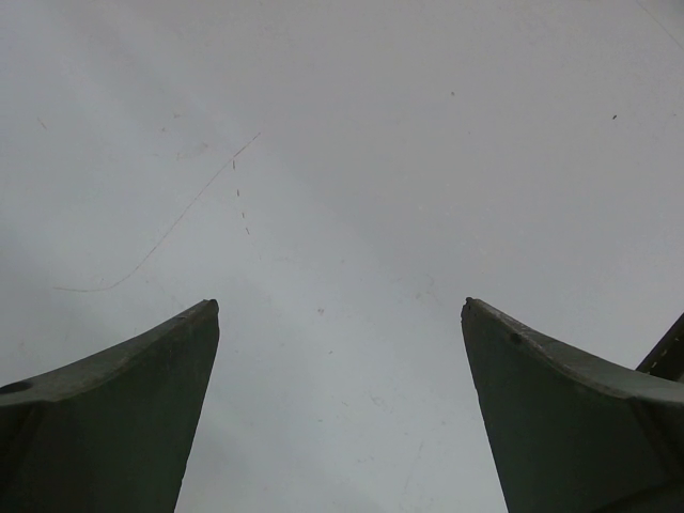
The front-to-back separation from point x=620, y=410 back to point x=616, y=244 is 242 millimeters.
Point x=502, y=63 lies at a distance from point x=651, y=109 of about 120 millimeters.
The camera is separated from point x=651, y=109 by 313 millimeters.
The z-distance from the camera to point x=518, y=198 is 300 millimeters.
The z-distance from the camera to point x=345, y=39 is 295 millimeters.
